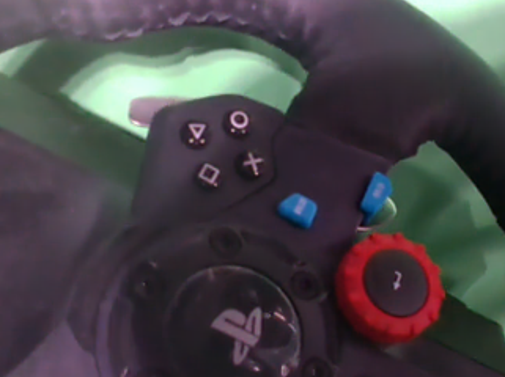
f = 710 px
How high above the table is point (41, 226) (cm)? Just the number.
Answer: 9.5
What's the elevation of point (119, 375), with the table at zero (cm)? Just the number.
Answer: 18.1
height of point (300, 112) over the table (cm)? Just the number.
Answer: 10.8
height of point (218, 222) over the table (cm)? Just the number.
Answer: 14.3
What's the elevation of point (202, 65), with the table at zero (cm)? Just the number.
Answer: 0.0
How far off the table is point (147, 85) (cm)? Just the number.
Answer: 0.0
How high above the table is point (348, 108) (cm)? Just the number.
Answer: 10.4
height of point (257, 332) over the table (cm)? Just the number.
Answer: 16.5
